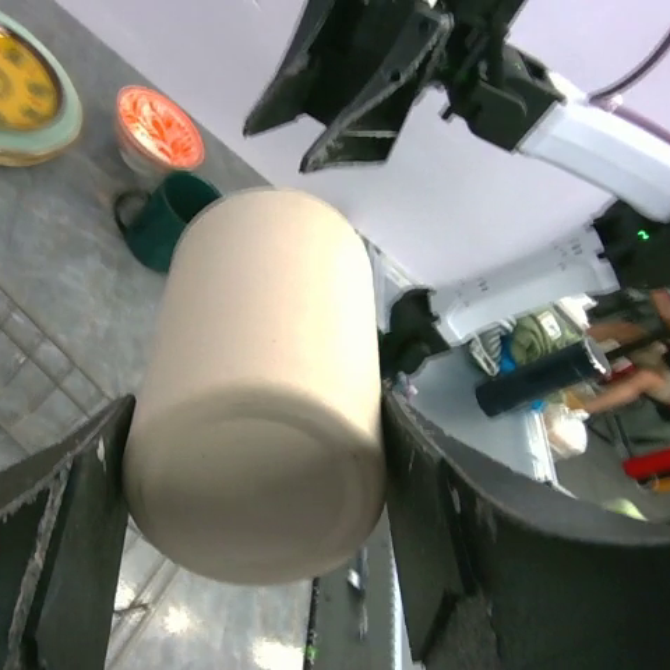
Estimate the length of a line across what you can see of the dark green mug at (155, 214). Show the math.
Actual size ≈ 10.4 cm
Edge pixels: (131, 249), (186, 172)
Size in the image = √((186 − 131)² + (249 − 172)²) = 95 px
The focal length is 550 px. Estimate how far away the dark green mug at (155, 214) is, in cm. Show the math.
Depth = focal length × actual size / size in the image = 550 × 10.4 / 95 = 60.2 cm
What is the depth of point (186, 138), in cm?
69.3
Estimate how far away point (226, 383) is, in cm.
11.1
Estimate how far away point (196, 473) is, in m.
0.116
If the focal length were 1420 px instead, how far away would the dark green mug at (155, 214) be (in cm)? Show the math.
Depth = focal length × actual size / size in the image = 1420 × 10.4 / 95 = 155.5 cm
